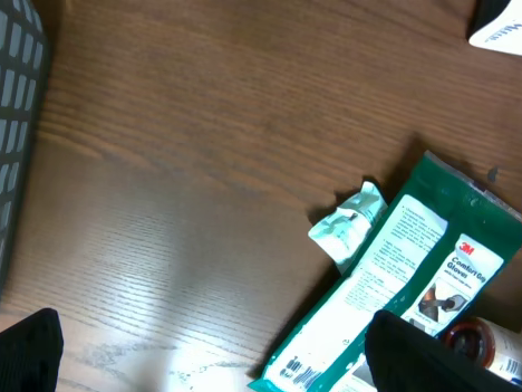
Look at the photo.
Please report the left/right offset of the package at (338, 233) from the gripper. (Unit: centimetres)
The lateral move that lines the hand up with the package at (338, 233) is 13 cm right.
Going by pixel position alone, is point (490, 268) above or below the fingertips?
In the camera image, point (490, 268) is above the fingertips.
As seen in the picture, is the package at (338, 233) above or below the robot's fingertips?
The package at (338, 233) appears above the robot's fingertips in the picture.
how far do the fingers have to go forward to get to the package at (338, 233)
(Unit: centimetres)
Depth-wise, along the approach, the package at (338, 233) lies in front of the fingers by 24 cm.
